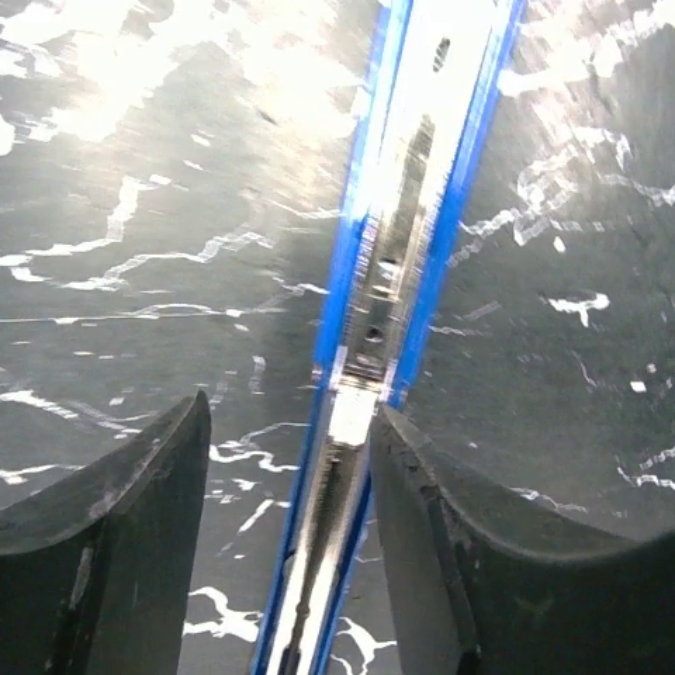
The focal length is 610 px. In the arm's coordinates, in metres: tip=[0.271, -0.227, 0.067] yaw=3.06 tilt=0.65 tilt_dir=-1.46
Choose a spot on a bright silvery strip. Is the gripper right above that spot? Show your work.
Bright silvery strip: pixel (352, 418)
Where the gripper would land: (310, 360)
Gap right in the picture ≈ 0.014 m
Gap up in the picture ≈ -0.016 m
Picture right, in the arm's axes = (cos(yaw), sin(yaw)) = (cos(3.06), sin(3.06)) = (-0.997, 0.082)
Picture up, in the arm's axes = (-sin(yaw), cos(yaw)) = (-0.082, -0.997)
Move = gap right × picture right + gap up × picture up = 0.014 × (-0.997, 0.082) + (-0.016) × (-0.082, -0.997) = (-0.013, 0.017) m
Target = tip + move = (0.271, -0.227) + (-0.013, 0.017) = (0.258, -0.210) m
Distance to move = √((-0.013)² + 0.017²) = 0.021 m
Lined up (within 0.02 m)? 0.021 ≥ 0.02, so no
